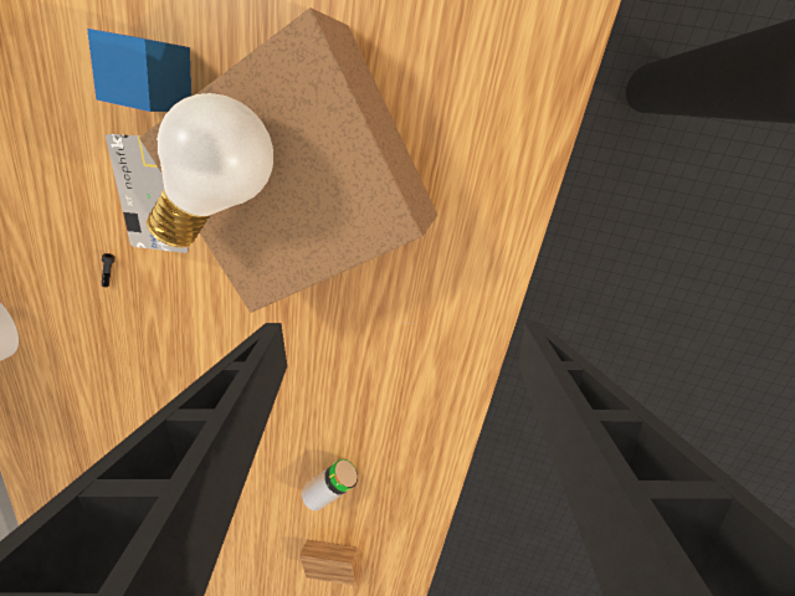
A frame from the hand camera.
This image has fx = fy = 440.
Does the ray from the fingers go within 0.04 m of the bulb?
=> no
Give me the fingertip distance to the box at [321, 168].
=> around 0.149 m
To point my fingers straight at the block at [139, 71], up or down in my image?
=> up
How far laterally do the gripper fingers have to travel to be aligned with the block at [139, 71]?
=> 0.153 m left
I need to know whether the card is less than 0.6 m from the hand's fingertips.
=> yes
